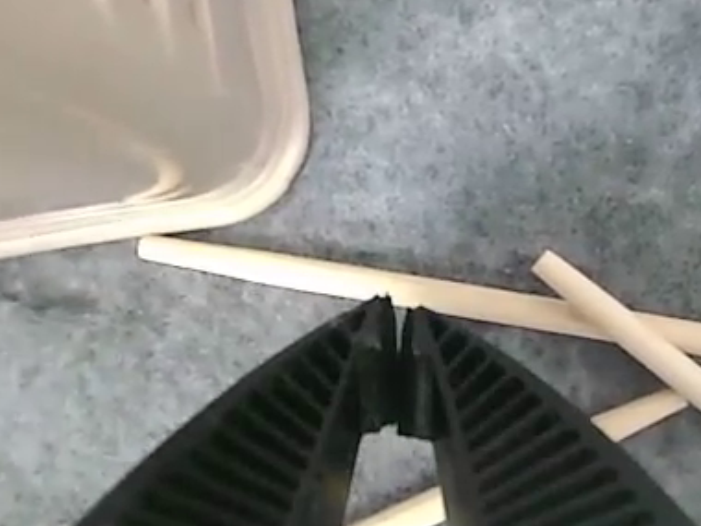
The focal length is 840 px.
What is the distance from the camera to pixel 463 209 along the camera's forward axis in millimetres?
147

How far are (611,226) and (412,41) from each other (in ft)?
0.16

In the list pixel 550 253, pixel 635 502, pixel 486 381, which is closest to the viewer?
pixel 635 502

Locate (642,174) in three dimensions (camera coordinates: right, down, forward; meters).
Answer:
(0.051, -0.015, 0.141)

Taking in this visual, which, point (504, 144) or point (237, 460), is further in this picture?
point (504, 144)

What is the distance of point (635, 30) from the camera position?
5.53 inches

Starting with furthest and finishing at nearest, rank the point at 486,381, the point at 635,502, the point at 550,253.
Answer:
the point at 550,253 > the point at 486,381 > the point at 635,502

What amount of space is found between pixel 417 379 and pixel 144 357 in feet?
0.20

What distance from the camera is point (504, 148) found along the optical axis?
146mm

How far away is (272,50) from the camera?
0.489ft

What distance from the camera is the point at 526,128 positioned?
14.5 centimetres

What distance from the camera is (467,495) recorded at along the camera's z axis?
94 mm

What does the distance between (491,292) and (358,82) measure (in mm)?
45

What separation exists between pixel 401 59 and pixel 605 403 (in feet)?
0.23

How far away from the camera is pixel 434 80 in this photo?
148 millimetres

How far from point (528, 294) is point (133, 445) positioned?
7.5cm

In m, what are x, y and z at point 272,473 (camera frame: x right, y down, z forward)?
(-0.008, 0.023, 0.097)

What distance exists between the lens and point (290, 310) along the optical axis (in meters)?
0.15

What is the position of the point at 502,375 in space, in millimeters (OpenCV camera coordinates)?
(20, 15, 112)

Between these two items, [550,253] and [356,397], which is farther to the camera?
[550,253]

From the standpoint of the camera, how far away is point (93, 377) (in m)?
0.16

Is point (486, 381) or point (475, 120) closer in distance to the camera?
point (486, 381)
